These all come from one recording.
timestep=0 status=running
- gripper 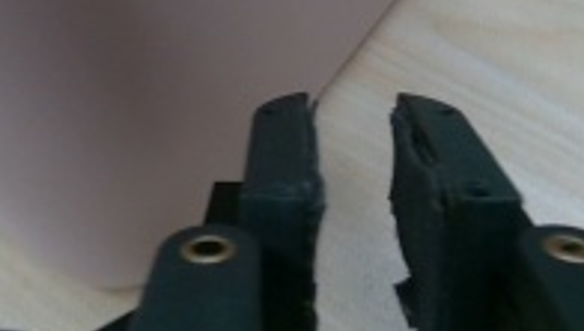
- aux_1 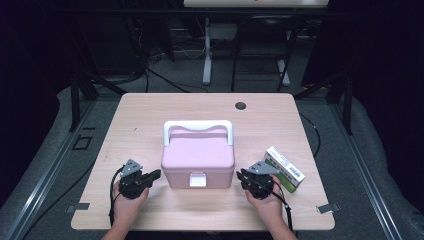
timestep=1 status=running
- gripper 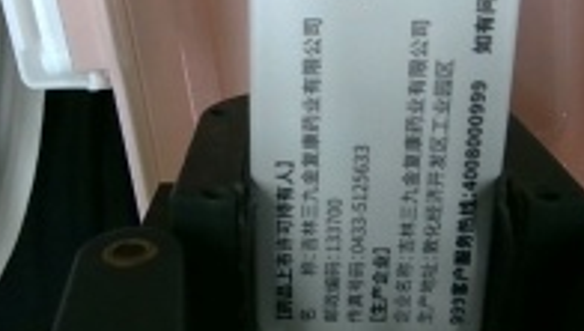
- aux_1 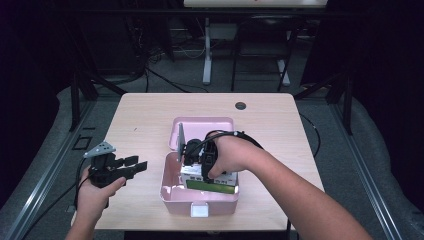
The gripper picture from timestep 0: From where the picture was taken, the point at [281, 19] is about 111 mm away.
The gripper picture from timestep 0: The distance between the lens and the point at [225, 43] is 94 mm.
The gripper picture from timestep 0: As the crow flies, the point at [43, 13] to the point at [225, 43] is 32 mm.
